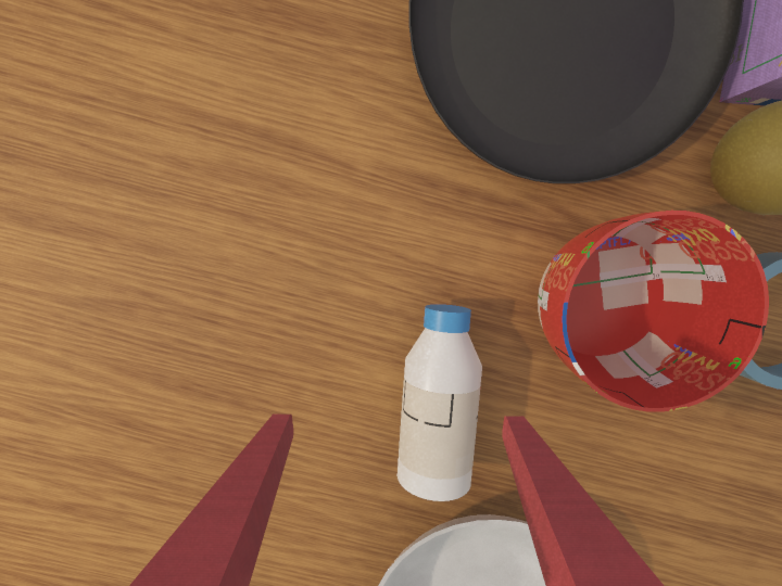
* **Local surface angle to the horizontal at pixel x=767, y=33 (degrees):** 90
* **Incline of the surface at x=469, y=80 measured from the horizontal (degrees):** 0
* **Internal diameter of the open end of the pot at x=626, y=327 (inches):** 4.2
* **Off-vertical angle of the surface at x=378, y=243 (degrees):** 90
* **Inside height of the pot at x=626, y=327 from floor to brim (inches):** 2.6
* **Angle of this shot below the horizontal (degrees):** 82
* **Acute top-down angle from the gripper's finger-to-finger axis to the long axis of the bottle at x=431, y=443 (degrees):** 86
